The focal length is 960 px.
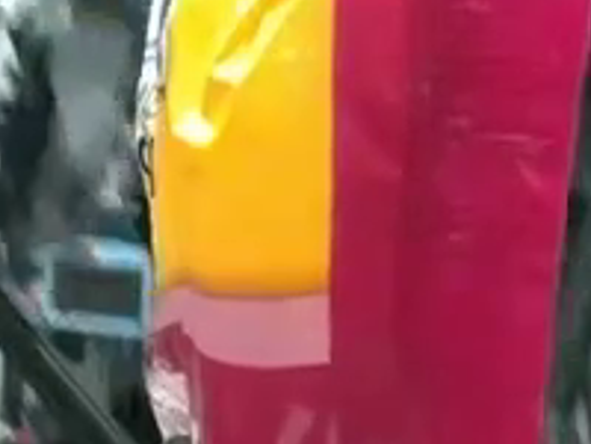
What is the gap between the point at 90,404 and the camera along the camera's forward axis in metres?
0.555

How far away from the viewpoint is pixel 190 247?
0.243 ft

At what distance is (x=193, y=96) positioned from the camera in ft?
0.239

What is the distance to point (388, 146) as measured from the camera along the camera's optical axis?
7.1 cm

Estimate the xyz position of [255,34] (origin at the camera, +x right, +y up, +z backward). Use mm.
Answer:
(-3, 13, -70)

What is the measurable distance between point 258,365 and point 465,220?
0.019 m

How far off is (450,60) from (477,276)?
0.016 m

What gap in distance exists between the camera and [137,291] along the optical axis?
2.586 m

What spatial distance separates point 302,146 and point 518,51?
0.016 m

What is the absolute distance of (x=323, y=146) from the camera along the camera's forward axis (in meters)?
0.071

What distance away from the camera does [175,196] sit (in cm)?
7.5

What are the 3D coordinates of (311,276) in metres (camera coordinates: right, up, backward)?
(0.001, -0.004, -0.073)

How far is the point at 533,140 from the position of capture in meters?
0.070

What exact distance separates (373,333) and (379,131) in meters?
0.015

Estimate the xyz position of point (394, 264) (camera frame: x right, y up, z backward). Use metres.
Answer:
(0.007, -0.003, -0.072)

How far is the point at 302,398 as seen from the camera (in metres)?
0.075
